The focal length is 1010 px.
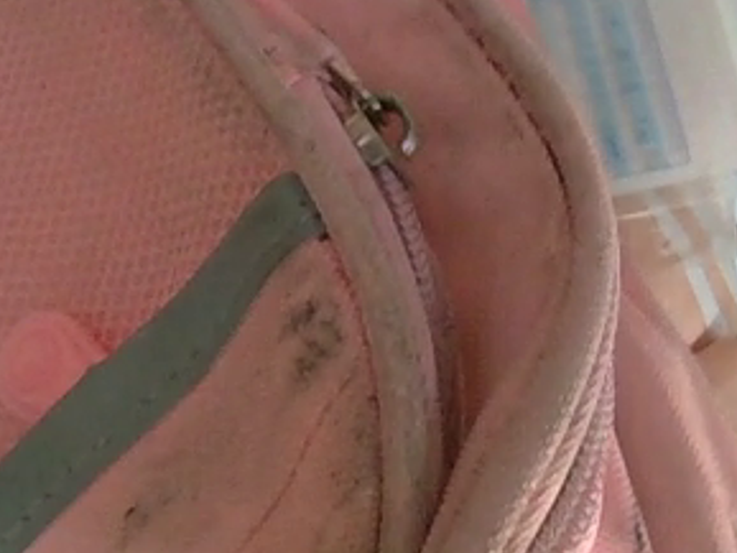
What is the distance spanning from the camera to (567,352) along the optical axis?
91 mm

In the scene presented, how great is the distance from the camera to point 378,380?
9.5 cm

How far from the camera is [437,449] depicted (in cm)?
9.3

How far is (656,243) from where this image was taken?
0.290m

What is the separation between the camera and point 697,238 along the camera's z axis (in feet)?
0.959
